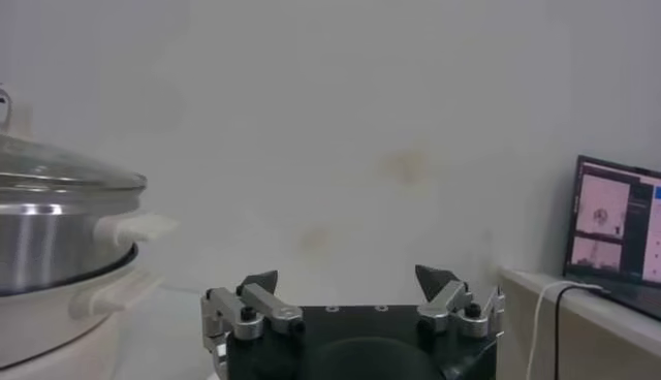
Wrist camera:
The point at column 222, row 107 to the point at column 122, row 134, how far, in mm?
Approximately 194 millimeters.
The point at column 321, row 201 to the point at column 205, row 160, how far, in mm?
Approximately 244 millimeters.
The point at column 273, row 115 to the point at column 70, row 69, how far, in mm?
Approximately 378 millimeters.
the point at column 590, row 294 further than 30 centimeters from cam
Yes.
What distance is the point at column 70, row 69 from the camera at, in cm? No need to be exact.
The point at column 70, row 69 sits about 62 centimeters away.
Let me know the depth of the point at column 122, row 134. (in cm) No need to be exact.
Around 64 centimeters.
